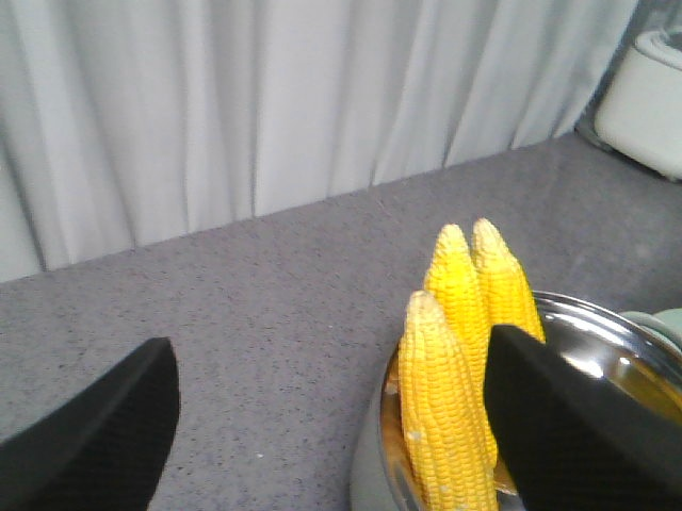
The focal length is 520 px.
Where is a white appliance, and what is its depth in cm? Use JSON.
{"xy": [637, 119], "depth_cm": 78.7}
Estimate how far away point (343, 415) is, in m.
0.475
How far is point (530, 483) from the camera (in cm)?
9.3
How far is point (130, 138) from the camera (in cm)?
54.7
